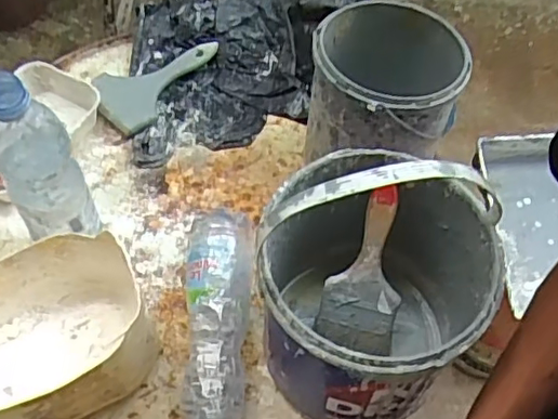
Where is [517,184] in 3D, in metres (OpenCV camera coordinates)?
(0.488, -0.051, 1.283)

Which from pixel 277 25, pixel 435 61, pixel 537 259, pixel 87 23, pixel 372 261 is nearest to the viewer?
pixel 372 261

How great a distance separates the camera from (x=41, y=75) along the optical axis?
30.74 inches

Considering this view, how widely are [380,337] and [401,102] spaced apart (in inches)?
8.70

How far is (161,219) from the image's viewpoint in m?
0.699

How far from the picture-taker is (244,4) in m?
0.862

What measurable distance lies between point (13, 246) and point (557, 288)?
1.778 ft

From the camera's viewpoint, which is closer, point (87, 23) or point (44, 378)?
point (44, 378)

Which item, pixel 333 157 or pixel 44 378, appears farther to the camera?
pixel 44 378

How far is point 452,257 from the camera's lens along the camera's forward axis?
55.1cm

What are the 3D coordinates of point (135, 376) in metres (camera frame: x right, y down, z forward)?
(-0.125, 0.145, 0.553)

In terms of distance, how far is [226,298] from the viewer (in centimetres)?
58.5

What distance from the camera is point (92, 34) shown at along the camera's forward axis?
2.181m

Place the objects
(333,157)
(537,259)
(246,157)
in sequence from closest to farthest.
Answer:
(333,157), (246,157), (537,259)

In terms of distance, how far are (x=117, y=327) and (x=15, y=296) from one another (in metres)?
0.099

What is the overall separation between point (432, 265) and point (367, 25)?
0.258 metres

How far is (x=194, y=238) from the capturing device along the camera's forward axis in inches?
24.34

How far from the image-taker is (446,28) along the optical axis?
654 mm

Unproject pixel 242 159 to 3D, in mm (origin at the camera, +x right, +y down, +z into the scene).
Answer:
(-42, -59, 751)

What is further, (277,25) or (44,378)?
(277,25)

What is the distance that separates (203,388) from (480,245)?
263 mm

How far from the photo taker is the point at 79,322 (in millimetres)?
628

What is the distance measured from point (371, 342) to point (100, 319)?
0.879 ft
